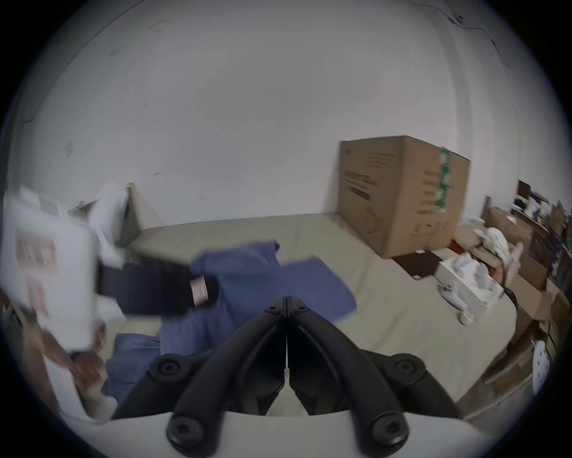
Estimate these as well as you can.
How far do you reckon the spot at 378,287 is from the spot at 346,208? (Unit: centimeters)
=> 61.1 centimetres.
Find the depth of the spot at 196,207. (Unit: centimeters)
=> 105.2 centimetres.
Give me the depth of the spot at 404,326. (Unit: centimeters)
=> 32.9 centimetres.
